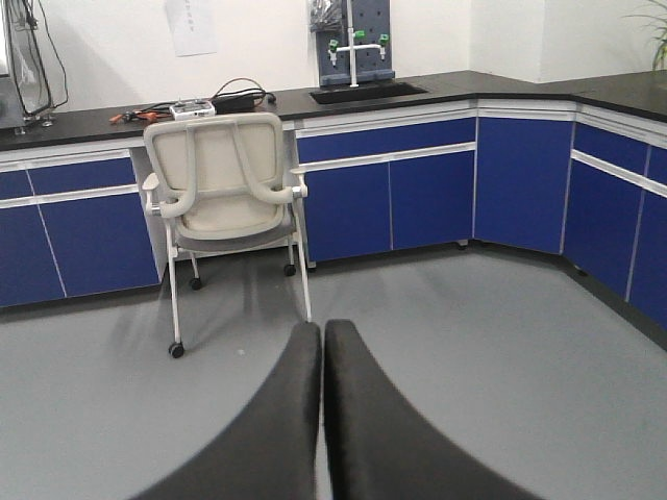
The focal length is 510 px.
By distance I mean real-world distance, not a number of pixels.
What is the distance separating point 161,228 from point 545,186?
1598 mm

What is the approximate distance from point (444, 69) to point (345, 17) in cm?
63.3

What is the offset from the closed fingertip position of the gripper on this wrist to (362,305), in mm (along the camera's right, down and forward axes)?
(165, 284, 1932)

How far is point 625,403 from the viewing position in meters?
1.46

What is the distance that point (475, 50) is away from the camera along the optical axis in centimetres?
269.9

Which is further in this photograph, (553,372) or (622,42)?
(622,42)

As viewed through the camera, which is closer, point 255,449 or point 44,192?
point 255,449

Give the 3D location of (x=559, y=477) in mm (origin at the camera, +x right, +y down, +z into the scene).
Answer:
(577, 608, 1255)

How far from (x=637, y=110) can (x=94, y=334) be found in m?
2.08

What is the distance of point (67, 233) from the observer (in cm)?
206.0

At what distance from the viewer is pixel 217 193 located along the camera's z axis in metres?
1.65

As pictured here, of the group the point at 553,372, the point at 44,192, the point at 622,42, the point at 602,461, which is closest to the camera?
the point at 602,461

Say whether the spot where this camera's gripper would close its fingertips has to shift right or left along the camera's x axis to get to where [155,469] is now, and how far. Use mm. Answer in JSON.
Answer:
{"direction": "left", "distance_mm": 443}

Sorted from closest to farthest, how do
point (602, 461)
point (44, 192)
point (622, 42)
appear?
point (602, 461)
point (44, 192)
point (622, 42)

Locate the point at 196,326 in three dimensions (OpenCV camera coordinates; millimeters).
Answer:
(-488, 391, 2023)

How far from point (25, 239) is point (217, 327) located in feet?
2.74

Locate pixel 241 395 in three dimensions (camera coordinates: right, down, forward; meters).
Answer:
(-0.251, 0.531, 1.627)

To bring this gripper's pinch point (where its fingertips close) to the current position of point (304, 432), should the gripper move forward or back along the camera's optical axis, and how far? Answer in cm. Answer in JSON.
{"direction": "back", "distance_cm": 4.7}

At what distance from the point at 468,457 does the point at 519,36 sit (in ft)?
8.24

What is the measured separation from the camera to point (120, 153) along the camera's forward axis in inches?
77.52

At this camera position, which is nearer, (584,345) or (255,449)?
(255,449)

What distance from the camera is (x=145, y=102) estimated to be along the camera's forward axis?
2.59 m

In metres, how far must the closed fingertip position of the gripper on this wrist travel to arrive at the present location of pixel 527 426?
1.50

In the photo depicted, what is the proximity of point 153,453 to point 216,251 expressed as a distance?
65.8 centimetres

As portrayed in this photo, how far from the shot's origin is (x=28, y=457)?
4.826 ft

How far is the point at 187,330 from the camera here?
200.6 cm

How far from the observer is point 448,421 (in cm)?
145.1
